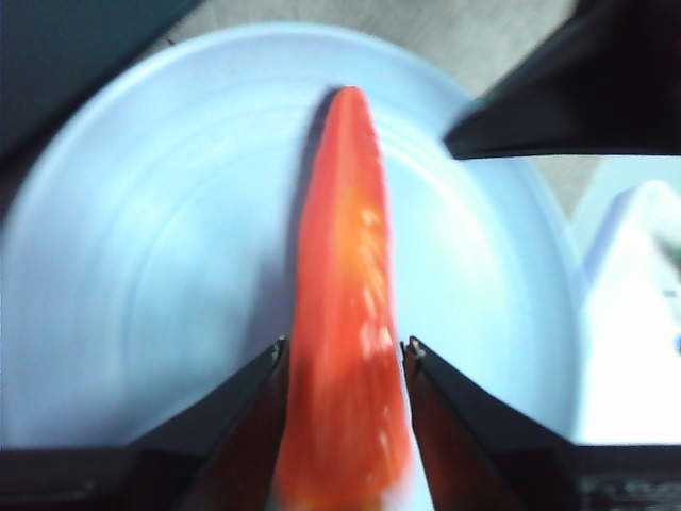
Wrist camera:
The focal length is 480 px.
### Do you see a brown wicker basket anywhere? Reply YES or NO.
NO

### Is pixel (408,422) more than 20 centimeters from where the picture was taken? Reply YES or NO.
NO

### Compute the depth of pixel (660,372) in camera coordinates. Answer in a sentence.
It's roughly 32.4 centimeters from the lens.

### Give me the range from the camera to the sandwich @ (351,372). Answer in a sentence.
I can't tell, because I don't see any sandwich.

